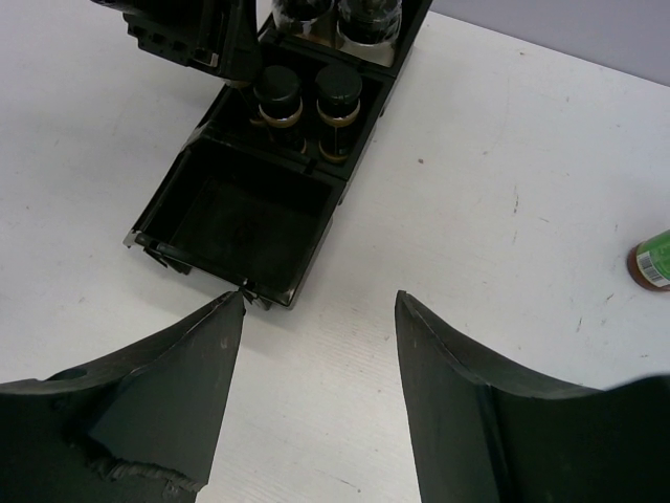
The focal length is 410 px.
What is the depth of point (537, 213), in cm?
43.1
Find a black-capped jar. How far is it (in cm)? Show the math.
Position in the image: (338, 81)
Edge pixels: (319, 113), (358, 113)
Size in pixels = 358 − 319 = 39 px
Real size ≈ 3.5 cm
Depth = focal length × real size / size in pixels = 410 × 3.5 / 39 = 36.8 cm
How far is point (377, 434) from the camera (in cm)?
36.0
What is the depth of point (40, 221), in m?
0.426
